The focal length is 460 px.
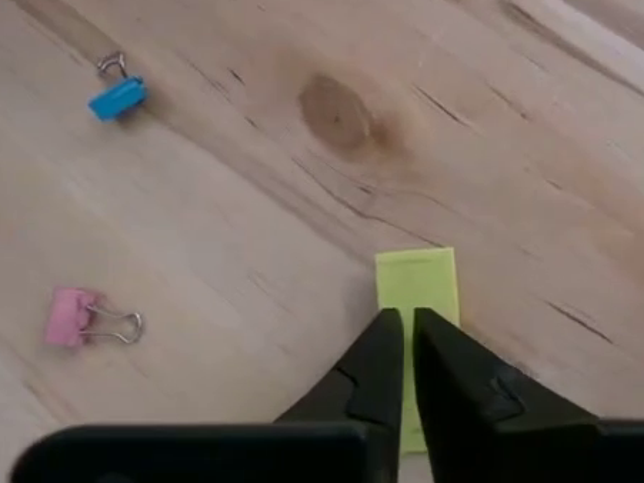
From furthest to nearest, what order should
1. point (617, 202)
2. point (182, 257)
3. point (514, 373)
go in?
point (182, 257) → point (617, 202) → point (514, 373)

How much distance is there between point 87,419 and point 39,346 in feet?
0.084

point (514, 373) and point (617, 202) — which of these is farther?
point (617, 202)

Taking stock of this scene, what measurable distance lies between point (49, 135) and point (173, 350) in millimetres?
78

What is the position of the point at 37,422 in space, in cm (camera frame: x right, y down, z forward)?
(-7.7, 5.0, 13.3)

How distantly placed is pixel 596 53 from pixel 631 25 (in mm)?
13

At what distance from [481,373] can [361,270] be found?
5.6cm

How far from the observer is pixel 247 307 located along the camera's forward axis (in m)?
0.126

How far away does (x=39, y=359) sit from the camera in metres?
0.136

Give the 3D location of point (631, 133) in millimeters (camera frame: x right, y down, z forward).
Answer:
(81, -28, 113)

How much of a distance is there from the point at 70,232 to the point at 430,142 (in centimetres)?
10.6

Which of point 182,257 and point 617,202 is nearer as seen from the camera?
point 617,202

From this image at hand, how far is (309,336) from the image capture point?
12.2cm

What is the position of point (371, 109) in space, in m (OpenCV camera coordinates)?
(0.014, -0.037, 0.129)

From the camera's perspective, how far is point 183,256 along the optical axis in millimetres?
132

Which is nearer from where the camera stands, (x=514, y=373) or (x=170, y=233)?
(x=514, y=373)

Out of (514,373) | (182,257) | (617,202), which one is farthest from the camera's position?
(182,257)

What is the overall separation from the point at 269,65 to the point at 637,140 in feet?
0.340

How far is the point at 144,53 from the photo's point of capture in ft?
0.480

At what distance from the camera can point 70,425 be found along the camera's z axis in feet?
0.429

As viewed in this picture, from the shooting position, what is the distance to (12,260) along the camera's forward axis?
143 millimetres

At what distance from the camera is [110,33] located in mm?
150

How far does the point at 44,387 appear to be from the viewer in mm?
134
